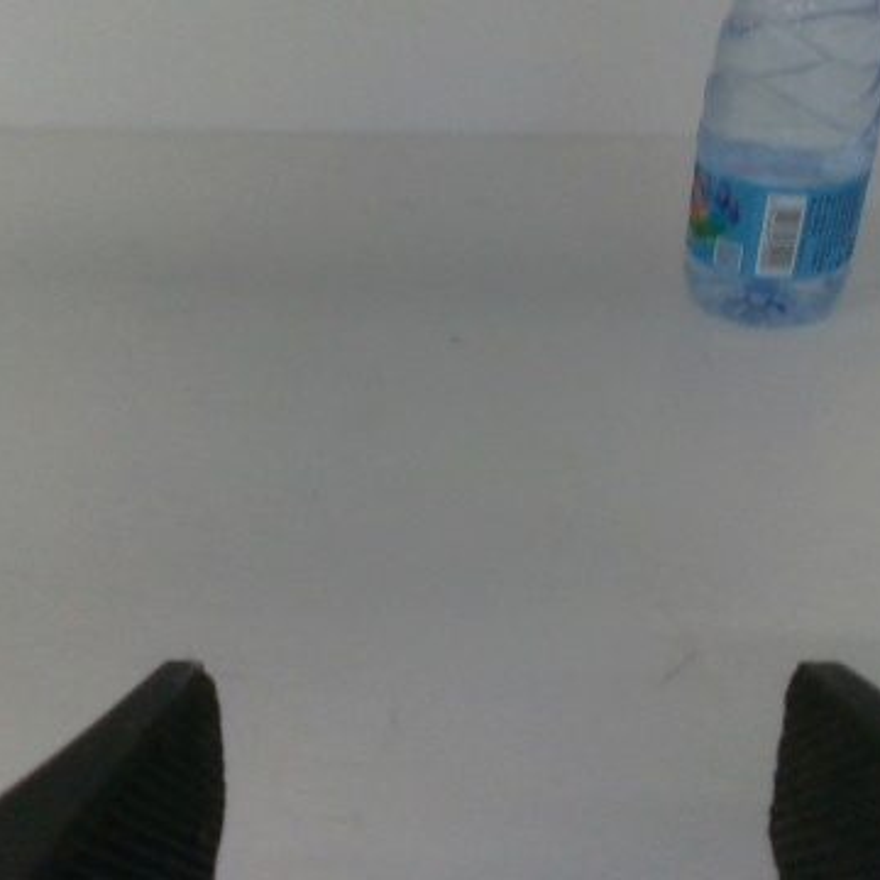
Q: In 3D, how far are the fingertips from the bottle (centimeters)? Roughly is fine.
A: about 33 centimetres
